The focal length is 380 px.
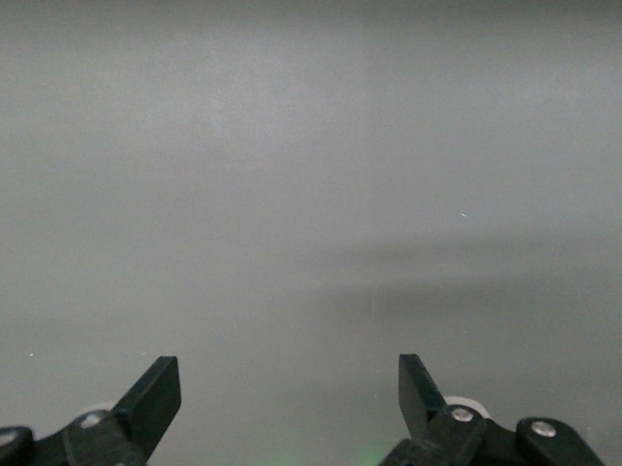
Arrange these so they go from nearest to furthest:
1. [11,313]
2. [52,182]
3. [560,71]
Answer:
1. [560,71]
2. [52,182]
3. [11,313]

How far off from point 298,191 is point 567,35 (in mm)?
418

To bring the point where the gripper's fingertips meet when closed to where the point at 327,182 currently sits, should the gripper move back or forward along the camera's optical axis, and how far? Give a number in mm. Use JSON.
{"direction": "forward", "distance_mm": 383}

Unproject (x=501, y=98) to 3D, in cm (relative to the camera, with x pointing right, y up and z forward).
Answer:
(26.1, 19.3, 51.9)

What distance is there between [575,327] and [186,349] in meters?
0.620

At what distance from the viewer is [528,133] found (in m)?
0.528

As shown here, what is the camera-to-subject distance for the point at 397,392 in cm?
61.4

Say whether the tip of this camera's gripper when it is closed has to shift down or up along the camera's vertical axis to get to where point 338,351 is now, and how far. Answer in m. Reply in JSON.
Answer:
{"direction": "down", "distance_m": 0.121}

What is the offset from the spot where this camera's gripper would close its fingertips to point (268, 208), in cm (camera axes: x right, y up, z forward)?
(-5.6, 10.5, 39.2)

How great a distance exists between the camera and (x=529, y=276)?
57.1cm

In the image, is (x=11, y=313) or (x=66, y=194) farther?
(x=11, y=313)

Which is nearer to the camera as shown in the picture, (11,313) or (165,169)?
(165,169)

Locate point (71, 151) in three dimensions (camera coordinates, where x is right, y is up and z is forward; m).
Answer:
(-0.354, 0.124, 0.544)

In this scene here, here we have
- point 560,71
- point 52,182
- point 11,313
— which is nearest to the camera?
point 560,71

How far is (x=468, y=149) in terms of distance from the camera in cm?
53.4

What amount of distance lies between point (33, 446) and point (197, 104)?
0.500 metres

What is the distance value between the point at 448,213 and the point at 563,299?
0.231 meters

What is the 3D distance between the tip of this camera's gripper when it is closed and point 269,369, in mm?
475

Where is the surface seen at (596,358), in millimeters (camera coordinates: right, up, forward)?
(451, -195, 597)

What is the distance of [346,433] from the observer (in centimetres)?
63.2

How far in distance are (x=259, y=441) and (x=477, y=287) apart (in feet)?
1.454

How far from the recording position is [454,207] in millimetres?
552

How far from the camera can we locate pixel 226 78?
52.0 cm

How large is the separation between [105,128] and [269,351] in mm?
415

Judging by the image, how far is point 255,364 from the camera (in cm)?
60.9

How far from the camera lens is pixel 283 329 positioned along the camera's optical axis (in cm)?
59.5
